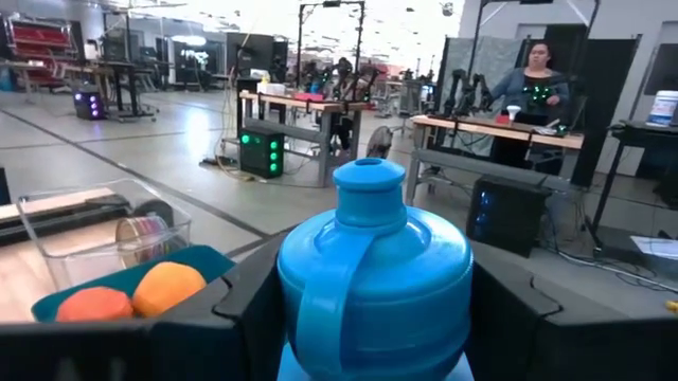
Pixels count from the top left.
<question>distance camera point column 102, row 158
Give it in feet. No need to be exact. Number only.</question>
<answer>12</answer>
<question>Q: distance between point column 209, row 225 and point column 371, row 144? Give it in feet. No need to be exact. Number only.</question>
<answer>7</answer>
<question>Please report how much more distance separates the camera from point column 371, row 144 than from point column 617, row 135. Give it in feet. No need to be exact. Number only.</question>
<answer>6</answer>
<question>What is the distance between the camera and point column 209, row 225? Give it in feet. No need to be exact. Number only.</question>
<answer>8</answer>
<question>what is distance of point column 605, row 289 to the camera
Give it in feet. No need to be exact. Number only.</question>
<answer>7</answer>
